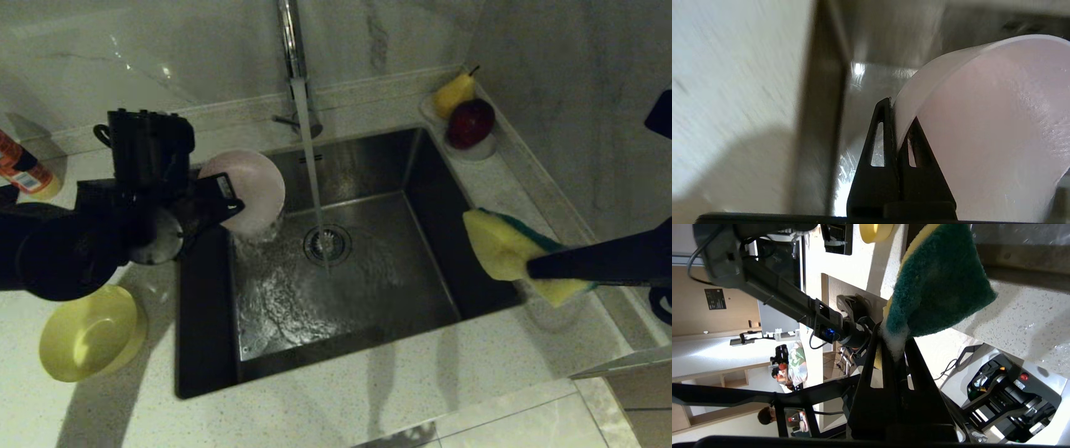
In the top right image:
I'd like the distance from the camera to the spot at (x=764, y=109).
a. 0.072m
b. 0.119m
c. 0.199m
c

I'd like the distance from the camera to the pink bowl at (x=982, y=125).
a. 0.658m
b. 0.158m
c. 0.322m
b

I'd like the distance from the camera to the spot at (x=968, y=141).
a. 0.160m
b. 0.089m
a

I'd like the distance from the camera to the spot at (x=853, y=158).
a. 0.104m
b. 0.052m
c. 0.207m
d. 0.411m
d

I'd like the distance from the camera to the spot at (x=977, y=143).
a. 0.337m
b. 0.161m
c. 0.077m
b

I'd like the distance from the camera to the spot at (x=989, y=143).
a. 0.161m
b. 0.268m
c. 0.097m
a

